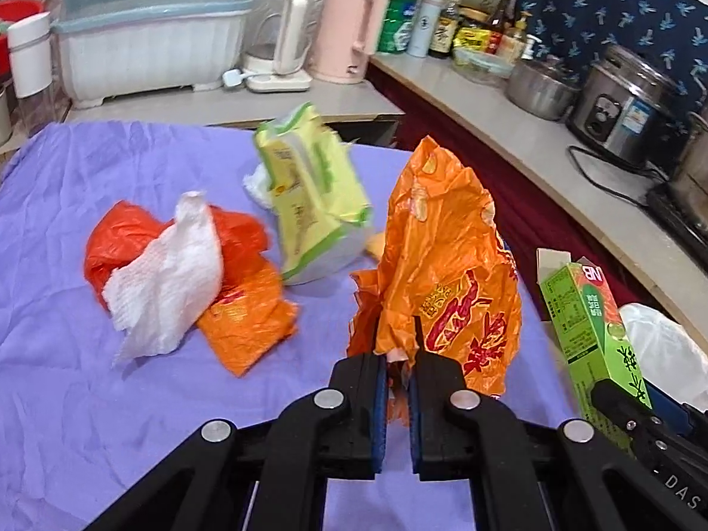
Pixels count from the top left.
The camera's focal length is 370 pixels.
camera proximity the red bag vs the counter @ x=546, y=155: red bag
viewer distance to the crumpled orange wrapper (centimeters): 12.7
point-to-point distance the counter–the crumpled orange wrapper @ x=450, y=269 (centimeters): 61.0
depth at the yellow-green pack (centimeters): 28.5
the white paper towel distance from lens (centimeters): 22.0
